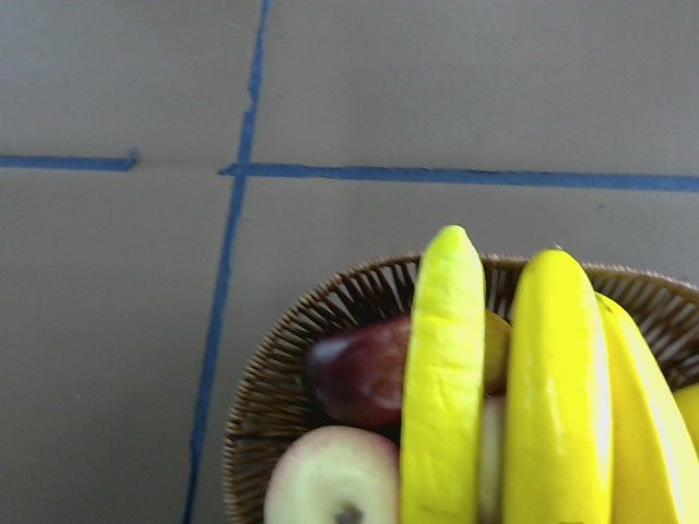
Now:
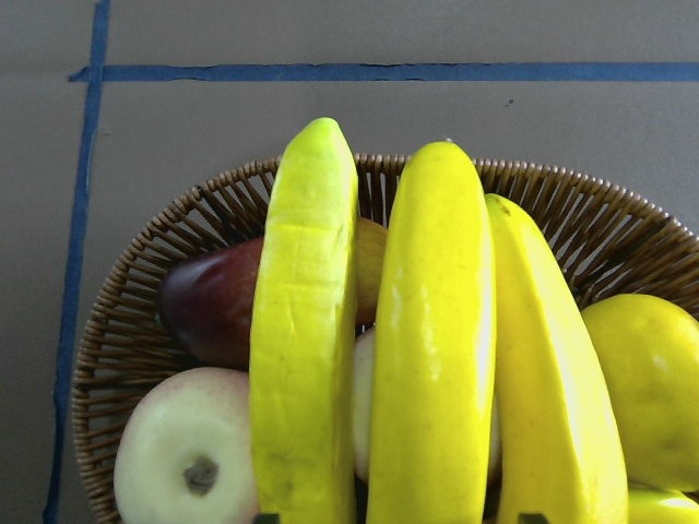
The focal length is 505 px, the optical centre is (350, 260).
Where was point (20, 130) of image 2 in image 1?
[176, 212]
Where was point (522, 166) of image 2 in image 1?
[619, 269]
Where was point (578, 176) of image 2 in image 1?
[668, 279]
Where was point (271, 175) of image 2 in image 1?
[399, 267]
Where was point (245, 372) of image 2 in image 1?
[375, 434]
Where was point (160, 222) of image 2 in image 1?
[306, 301]
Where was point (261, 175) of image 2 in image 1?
[392, 266]
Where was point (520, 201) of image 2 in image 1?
[615, 297]
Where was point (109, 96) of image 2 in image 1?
[252, 189]
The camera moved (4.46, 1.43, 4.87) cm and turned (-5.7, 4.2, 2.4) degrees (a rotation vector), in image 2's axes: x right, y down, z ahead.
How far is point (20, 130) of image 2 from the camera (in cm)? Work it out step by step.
Same point in image 1: (176, 212)
Lens distortion: small
With the camera's turn undone = (176, 212) rotated by (5.7, -4.2, -2.4) degrees = (128, 167)
Parallax in x = 128 - 20 = 108 px
Pixels from centre = 128 - 350 = -222 px
Depth = (focal length * move right - pixels from centre * move ahead) / parallax = (505 * 4.46 - (-222) * 4.87) / 108 = (2252.3 - (-1081.14)) / 108 = 3333.44 / 108 = 30.9 cm
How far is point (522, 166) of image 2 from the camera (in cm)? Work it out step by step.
Same point in image 1: (619, 269)
Lens distortion: small
With the camera's turn undone = (619, 269) rotated by (5.7, -4.2, -2.4) degrees = (573, 209)
Parallax in x = 573 - 522 = 51 px
Pixels from centre = 573 - 350 = 223 px
Depth = (focal length * move right - pixels from centre * move ahead) / parallax = (505 * 4.46 - 223 * 4.87) / 51 = (2252.3 - 1086.01) / 51 = 1166.29 / 51 = 22.9 cm
